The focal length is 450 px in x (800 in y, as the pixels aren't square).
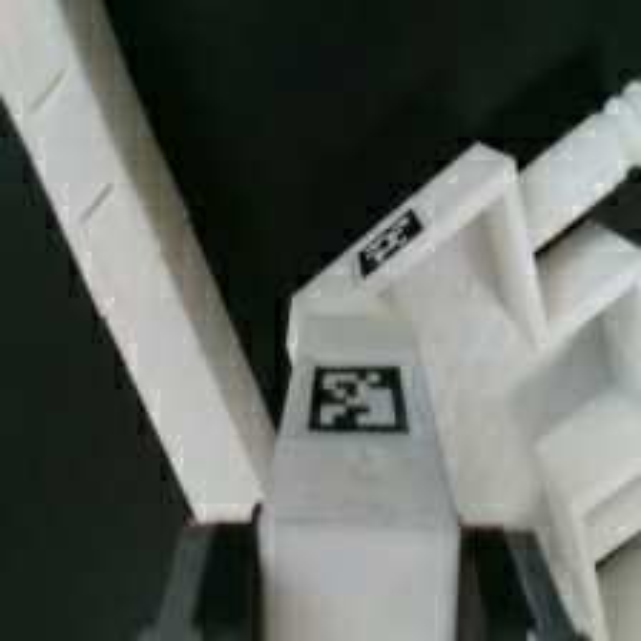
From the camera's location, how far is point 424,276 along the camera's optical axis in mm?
160

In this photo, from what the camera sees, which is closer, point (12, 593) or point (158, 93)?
point (158, 93)

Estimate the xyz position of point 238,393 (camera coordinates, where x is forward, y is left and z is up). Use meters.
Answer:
(0.151, 0.029, -0.015)

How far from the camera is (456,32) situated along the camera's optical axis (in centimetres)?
14.9

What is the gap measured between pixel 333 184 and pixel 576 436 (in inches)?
4.01

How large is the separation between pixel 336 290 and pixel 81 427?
0.104 m

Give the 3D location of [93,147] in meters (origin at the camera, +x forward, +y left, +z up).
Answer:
(0.124, 0.063, 0.026)

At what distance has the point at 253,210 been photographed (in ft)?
0.518

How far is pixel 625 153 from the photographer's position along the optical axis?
14.0 centimetres

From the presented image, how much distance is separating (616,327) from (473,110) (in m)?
0.066

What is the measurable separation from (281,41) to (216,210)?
39 mm

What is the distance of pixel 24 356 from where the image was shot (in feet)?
0.543

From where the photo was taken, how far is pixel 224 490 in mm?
143

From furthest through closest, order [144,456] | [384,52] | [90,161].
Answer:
[144,456] > [384,52] > [90,161]

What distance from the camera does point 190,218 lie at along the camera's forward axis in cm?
15.8

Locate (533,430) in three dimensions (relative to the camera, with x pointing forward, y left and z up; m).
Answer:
(0.171, -0.079, -0.025)

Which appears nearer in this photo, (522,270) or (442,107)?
(522,270)

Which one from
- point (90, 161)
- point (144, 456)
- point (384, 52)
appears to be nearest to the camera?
point (90, 161)

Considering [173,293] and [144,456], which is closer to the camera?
[173,293]

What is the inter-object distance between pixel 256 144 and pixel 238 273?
26 millimetres

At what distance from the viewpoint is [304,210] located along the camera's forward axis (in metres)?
0.158

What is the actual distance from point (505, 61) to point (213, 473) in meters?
0.122

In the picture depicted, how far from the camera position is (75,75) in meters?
0.121
